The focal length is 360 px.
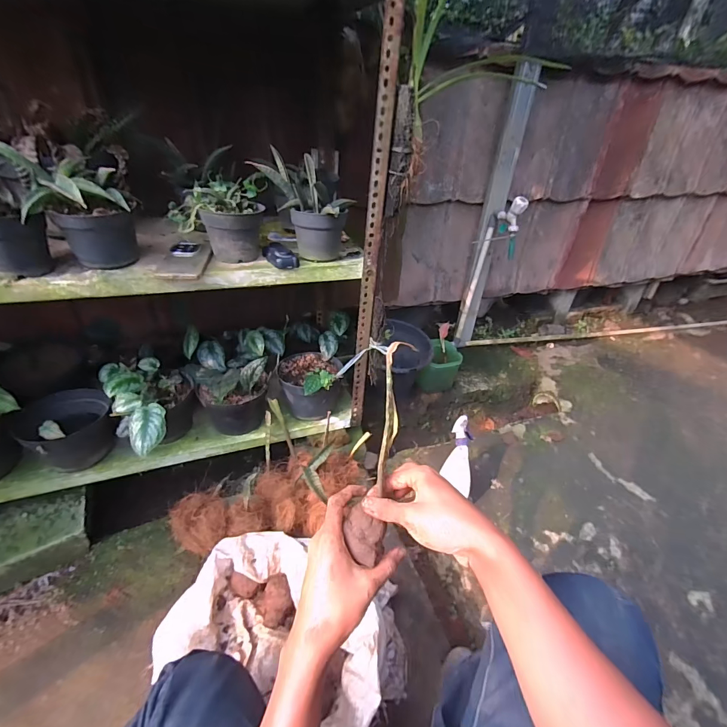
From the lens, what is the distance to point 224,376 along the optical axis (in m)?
0.91

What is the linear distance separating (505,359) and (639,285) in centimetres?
95.9

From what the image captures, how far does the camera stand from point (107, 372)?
82.7cm

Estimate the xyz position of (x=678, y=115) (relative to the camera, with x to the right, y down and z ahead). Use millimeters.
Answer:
(1227, -967, 1414)

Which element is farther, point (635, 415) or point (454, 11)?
point (635, 415)

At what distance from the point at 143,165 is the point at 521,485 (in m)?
1.30

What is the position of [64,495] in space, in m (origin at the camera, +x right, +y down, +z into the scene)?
(-0.698, 0.310, 0.850)

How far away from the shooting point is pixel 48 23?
0.75m

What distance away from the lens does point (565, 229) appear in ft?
4.95

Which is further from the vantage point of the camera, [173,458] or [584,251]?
[584,251]

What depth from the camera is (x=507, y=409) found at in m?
1.55

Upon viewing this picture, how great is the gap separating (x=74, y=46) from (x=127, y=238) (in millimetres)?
513

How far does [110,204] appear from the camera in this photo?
1.956 feet

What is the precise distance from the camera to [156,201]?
0.88m

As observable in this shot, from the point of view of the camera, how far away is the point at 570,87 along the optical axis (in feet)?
3.91

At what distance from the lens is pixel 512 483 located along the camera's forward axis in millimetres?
1085

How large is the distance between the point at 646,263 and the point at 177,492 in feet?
7.37

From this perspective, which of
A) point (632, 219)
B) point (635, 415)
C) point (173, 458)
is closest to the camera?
point (173, 458)

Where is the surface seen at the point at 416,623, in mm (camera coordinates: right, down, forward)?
(119, 586, 820)

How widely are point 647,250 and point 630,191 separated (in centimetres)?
37.3

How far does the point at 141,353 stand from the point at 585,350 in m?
1.82

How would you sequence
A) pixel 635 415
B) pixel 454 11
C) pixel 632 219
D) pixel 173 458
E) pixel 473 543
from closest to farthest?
1. pixel 473 543
2. pixel 173 458
3. pixel 454 11
4. pixel 635 415
5. pixel 632 219
